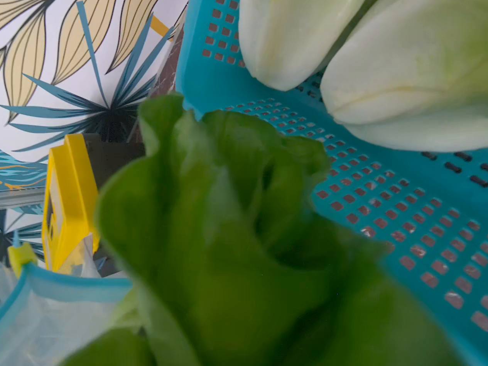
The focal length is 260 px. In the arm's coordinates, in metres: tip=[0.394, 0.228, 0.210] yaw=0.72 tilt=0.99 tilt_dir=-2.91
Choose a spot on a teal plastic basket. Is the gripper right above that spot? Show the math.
Teal plastic basket: pixel (479, 219)
Where the gripper would land: (354, 251)
Gap right in the picture ~ 0.045 m
Gap up in the picture ~ 0.018 m
Picture right, in the arm's axes = (cos(yaw), sin(yaw)) = (cos(0.72), sin(0.72)) = (0.752, 0.659)
Picture up, in the arm's axes = (-sin(yaw), cos(yaw)) = (-0.659, 0.752)
Move = gap right * picture right + gap up * picture up = 0.045 * (0.752, 0.659) + 0.018 * (-0.659, 0.752) = (0.022, 0.043) m
Goal = tip + move = (0.394, 0.228) + (0.022, 0.043) = (0.416, 0.271) m
Length of the move = sqrt(0.022**2 + 0.043**2) = 0.048 m
Lined up (within 0.02 m)? 0.048 >= 0.02, so no
